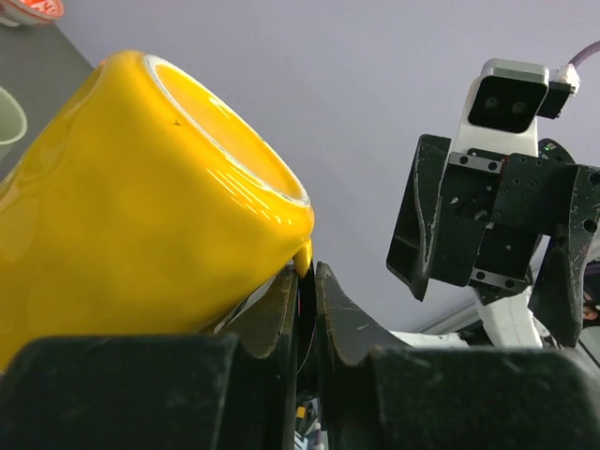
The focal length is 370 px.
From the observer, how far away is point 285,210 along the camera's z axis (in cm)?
10.5

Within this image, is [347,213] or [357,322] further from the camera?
[347,213]

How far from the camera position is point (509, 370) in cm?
3.2

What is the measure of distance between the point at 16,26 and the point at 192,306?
2.162 ft

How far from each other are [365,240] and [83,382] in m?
0.732

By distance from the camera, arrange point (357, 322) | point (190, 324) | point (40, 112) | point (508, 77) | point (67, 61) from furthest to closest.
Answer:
point (67, 61)
point (40, 112)
point (508, 77)
point (190, 324)
point (357, 322)

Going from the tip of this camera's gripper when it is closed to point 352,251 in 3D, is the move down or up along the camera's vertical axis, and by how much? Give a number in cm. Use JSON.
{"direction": "down", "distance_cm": 3.5}

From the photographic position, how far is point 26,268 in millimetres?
96

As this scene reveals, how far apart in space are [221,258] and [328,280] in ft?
0.130

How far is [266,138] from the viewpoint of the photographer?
69.0 cm

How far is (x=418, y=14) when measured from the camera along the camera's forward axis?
0.589 meters

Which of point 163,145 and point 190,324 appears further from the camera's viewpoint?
point 190,324

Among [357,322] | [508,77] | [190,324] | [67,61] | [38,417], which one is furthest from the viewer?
[67,61]

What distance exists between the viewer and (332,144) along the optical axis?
0.682 meters

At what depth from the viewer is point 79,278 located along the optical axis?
0.313 feet

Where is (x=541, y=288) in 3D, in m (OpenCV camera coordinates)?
(0.147, 0.039, 0.225)

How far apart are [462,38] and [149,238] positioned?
0.661 metres

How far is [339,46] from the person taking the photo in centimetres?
61.9

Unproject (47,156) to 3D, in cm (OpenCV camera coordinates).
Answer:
(-6.7, -1.8, 9.4)

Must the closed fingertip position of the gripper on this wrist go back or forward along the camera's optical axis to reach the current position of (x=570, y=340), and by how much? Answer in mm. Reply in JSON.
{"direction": "forward", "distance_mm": 30}

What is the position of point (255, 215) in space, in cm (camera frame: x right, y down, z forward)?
(-1.3, -0.3, 9.5)

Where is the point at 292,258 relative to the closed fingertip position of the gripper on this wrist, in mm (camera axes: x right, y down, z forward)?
(-5, -8, -23)

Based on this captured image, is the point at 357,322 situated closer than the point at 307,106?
Yes

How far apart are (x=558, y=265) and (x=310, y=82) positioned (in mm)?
533

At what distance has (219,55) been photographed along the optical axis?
0.646 m

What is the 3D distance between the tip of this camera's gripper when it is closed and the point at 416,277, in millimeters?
83

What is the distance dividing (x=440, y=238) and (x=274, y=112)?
19.09 inches
